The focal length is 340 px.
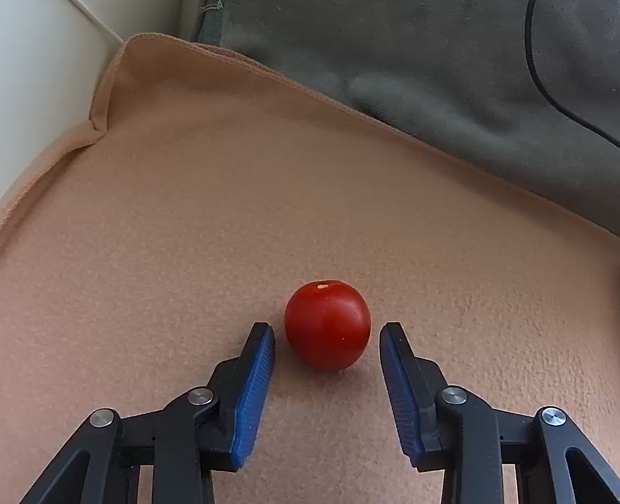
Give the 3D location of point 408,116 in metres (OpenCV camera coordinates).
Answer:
(0.064, -0.090, 0.206)

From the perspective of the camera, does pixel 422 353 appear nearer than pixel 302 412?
No

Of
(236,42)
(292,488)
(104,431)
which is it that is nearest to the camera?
(104,431)

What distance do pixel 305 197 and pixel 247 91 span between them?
80 mm

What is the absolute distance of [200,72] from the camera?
17.2 cm

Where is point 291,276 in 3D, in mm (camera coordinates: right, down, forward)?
(-8, 10, 142)

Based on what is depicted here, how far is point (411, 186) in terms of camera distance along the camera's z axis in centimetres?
19.6

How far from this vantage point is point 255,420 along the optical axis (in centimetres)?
8.4

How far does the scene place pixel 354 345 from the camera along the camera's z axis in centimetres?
11.0

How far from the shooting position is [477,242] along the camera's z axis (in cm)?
18.5

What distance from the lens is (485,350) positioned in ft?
0.47

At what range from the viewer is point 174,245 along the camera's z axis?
13.6 centimetres

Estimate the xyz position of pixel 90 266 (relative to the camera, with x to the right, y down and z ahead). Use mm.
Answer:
(-91, 6, 119)

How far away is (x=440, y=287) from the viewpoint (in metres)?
0.16

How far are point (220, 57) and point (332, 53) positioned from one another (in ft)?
0.24

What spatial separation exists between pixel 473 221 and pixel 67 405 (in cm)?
22.8

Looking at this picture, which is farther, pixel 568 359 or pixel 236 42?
pixel 236 42

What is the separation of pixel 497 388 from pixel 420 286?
63mm

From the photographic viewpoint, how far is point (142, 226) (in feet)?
0.45

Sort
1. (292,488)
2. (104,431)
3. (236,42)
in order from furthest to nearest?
(236,42), (292,488), (104,431)

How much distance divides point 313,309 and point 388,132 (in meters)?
0.15

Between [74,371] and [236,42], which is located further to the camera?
[236,42]

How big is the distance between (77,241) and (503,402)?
0.674 feet
